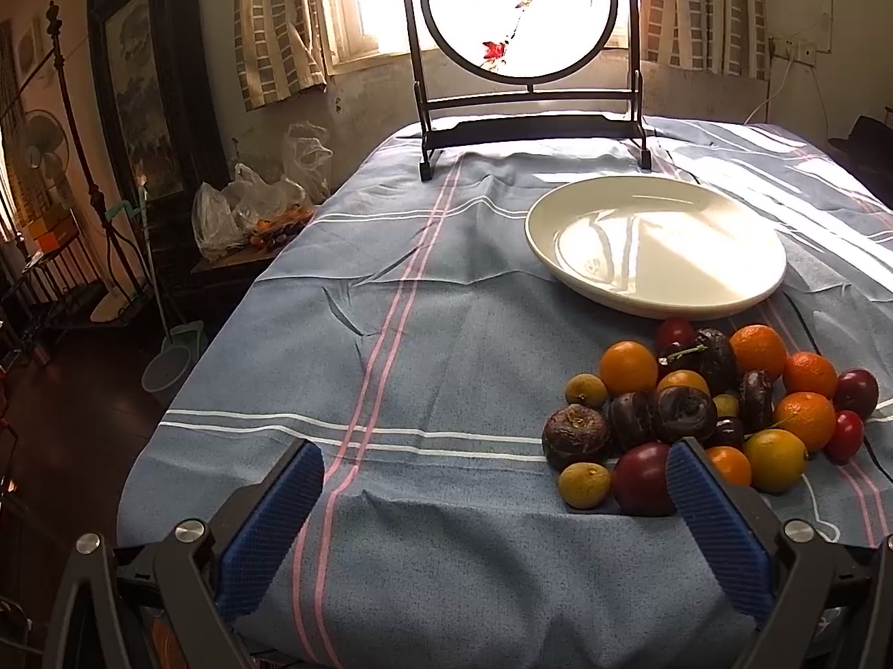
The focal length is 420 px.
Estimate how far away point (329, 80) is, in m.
1.19
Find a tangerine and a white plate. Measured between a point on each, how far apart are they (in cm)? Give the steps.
Tangerine: pixel (629, 366), depth ≈ 25.0 cm
White plate: pixel (648, 246), depth ≈ 39.4 cm
Offset across the image ≈ 12.6 cm
Depth offset = 39.4 − 25.0 = 14.4 cm
Straight-line distance = √(offset across the image² + depth offset²) = √(12.6² + 14.4²) = 19.1 cm
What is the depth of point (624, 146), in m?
0.67
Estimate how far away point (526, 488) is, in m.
0.22
